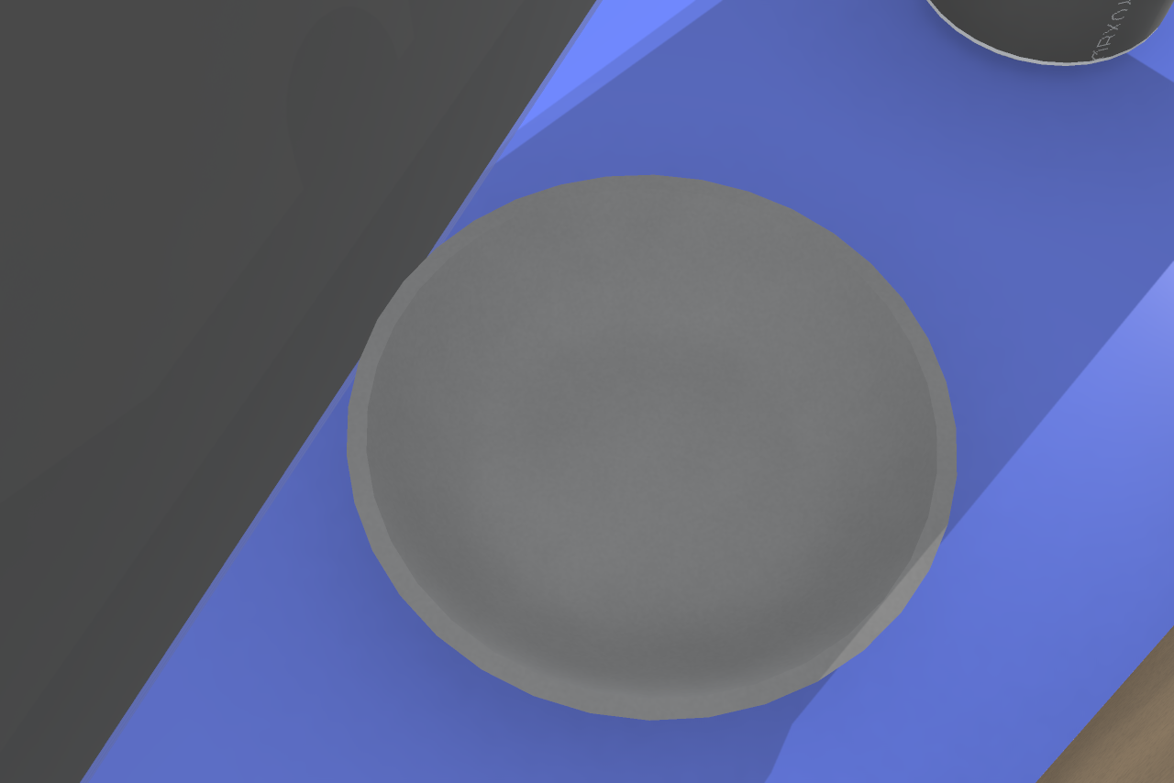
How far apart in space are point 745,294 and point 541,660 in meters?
0.07

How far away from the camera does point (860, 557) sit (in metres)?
0.20

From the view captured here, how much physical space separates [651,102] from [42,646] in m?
0.40

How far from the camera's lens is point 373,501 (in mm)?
196

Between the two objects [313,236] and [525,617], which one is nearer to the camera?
[525,617]

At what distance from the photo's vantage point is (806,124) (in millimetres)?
259

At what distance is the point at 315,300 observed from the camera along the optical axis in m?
0.65

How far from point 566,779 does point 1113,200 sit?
0.489ft

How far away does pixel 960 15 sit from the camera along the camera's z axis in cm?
26.2

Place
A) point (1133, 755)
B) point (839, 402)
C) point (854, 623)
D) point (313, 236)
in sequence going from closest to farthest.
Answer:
point (1133, 755) → point (854, 623) → point (839, 402) → point (313, 236)

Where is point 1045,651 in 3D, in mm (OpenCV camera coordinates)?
(72, 41, 208)

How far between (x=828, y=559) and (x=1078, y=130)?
110mm

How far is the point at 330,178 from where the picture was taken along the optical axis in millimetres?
610

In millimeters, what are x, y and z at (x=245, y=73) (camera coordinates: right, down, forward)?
(-131, -121, 507)

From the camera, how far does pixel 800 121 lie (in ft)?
0.85

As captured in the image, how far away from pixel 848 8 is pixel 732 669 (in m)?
0.15

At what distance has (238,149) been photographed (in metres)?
0.53

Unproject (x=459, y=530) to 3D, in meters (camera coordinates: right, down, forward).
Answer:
(-0.020, 0.022, 0.208)

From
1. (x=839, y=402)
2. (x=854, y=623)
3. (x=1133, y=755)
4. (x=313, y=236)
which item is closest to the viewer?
(x=1133, y=755)

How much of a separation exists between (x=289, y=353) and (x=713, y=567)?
46.8 cm

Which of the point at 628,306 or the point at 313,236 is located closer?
the point at 628,306

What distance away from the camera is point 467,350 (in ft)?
0.73
